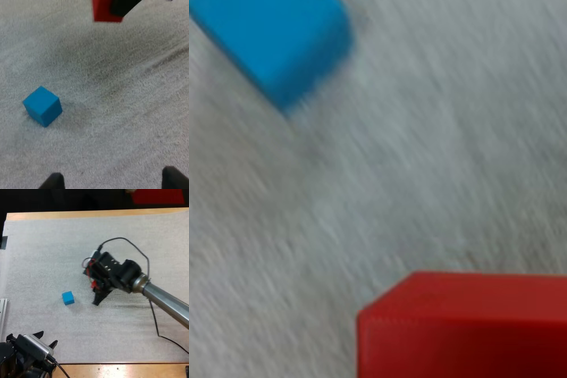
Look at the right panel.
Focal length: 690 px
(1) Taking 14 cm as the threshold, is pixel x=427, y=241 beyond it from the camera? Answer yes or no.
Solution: yes
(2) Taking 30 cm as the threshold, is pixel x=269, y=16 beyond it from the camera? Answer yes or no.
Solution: no
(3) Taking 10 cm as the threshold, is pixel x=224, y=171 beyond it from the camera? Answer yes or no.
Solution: yes
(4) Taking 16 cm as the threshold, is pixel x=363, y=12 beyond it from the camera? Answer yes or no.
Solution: yes
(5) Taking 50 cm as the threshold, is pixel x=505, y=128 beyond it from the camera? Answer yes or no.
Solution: no
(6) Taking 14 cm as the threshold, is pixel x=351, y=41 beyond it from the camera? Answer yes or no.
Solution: yes
